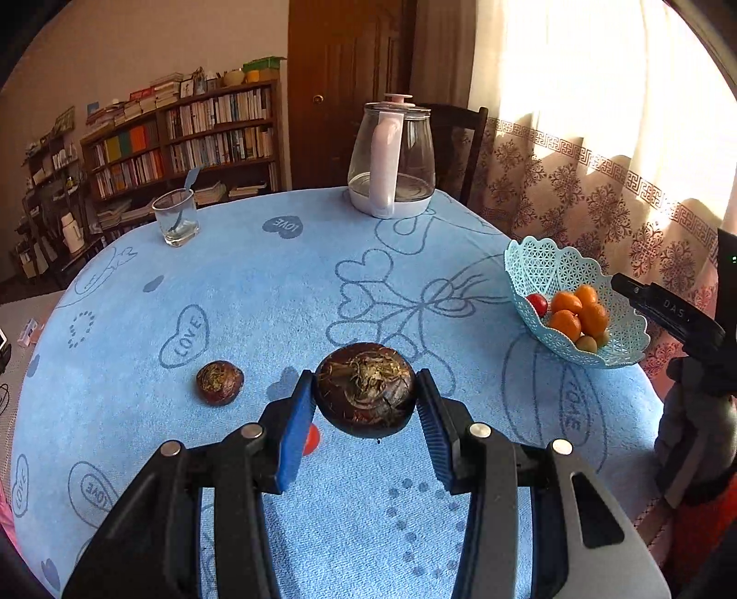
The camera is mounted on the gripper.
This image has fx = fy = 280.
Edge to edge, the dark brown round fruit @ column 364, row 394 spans 0.038 m.
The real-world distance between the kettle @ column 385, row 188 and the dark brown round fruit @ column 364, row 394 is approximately 0.338 m.
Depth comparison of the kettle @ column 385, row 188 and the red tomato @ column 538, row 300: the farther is the kettle.
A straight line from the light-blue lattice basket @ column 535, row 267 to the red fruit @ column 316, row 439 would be 0.338 m long.
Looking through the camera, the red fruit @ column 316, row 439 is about 0.177 m away.
